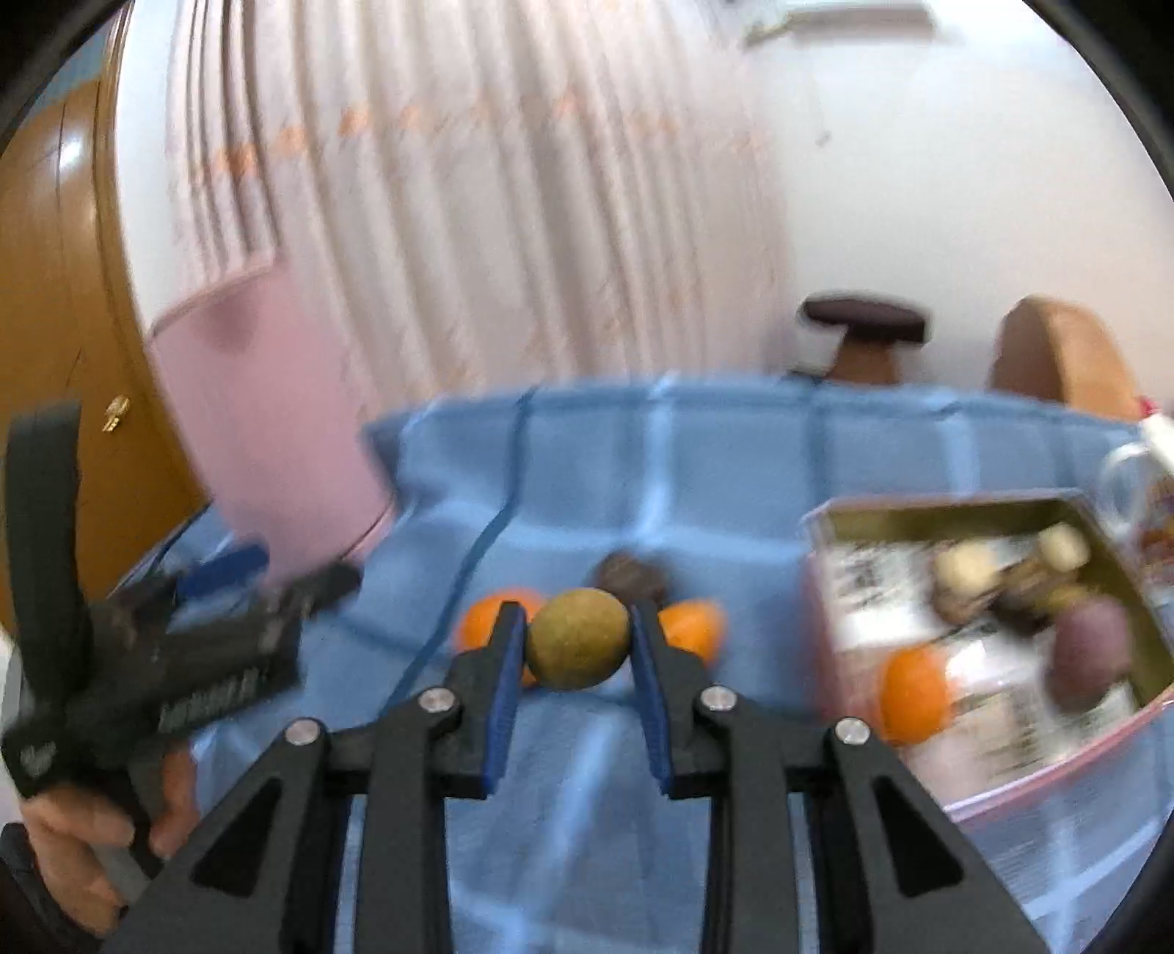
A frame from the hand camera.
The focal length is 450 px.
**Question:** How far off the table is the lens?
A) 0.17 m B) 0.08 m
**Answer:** A

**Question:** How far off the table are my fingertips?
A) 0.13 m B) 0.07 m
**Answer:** B

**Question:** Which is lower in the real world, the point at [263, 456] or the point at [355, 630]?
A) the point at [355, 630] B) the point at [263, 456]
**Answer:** A

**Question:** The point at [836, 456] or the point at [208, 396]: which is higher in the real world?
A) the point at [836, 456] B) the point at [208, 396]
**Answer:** B

